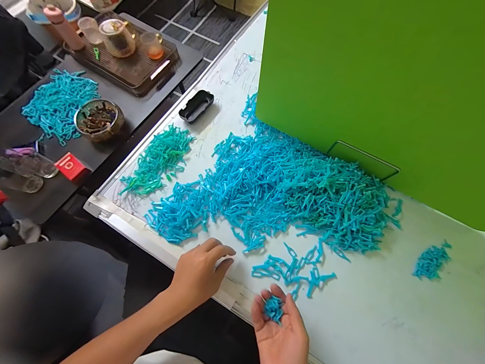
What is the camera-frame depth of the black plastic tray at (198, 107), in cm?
59.2
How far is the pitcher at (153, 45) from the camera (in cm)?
75.5
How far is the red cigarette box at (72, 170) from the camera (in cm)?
65.5
